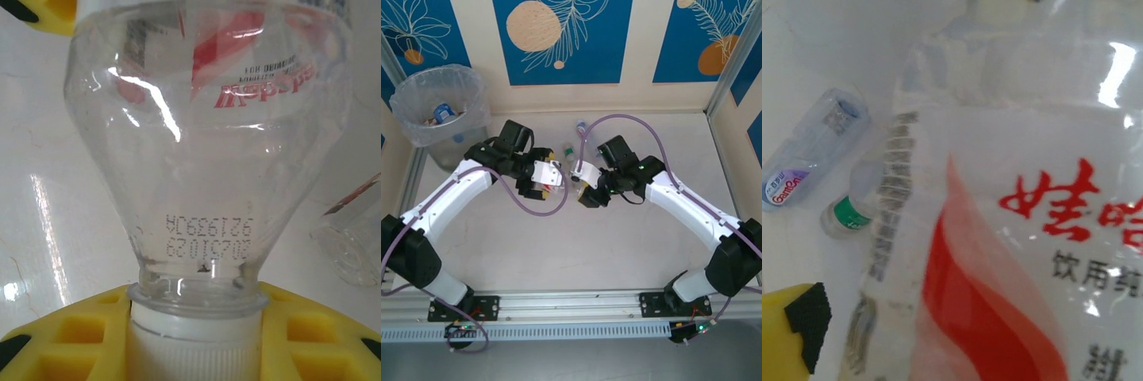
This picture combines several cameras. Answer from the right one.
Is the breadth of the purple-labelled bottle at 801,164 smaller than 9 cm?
Yep

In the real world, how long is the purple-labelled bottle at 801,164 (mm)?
Roughly 180 mm

